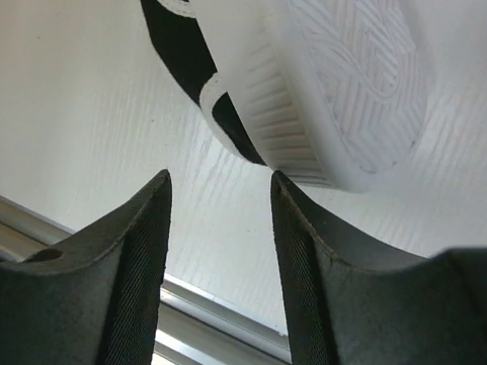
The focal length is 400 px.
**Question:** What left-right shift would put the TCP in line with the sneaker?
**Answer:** 17 millimetres to the right

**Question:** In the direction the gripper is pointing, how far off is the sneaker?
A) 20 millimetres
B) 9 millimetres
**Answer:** A

